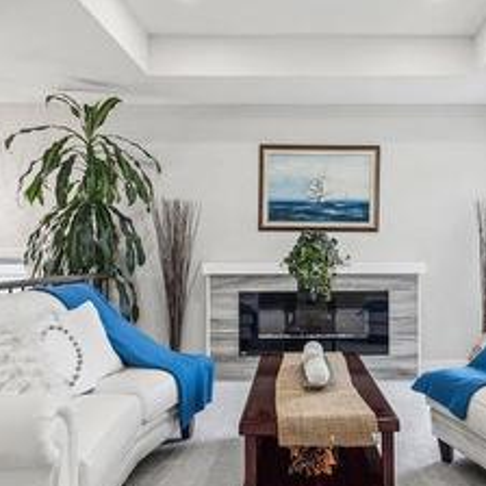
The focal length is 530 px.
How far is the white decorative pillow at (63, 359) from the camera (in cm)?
230.1
